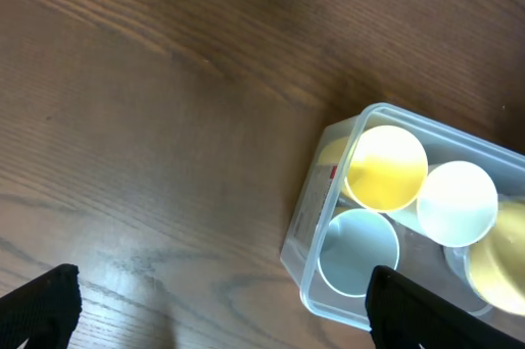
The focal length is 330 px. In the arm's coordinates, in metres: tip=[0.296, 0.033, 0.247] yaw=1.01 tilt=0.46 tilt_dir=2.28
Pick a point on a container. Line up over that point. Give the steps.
Container: pixel (515, 170)
Going straight down, the gripper lands at: (181, 195)
Error right in the image ≈ 0.310 m
Error up in the image ≈ 0.032 m
Image right, in the arm's axes = (cos(yaw), sin(yaw)) = (cos(1.01), sin(1.01)) = (0.532, 0.847)
Image up, in the arm's axes = (-sin(yaw), cos(yaw)) = (-0.847, 0.532)
Move = error right * image right + error up * image up = 0.310 * (0.532, 0.847) + 0.032 * (-0.847, 0.532) = (0.138, 0.280) m
Goal = tip + move = (0.296, 0.033) + (0.138, 0.280) = (0.434, 0.313) m
Length of the move = sqrt(0.138^2 + 0.280^2) = 0.312 m
Lined up before the move (within 0.02 m)? 0.312 >= 0.02, so no
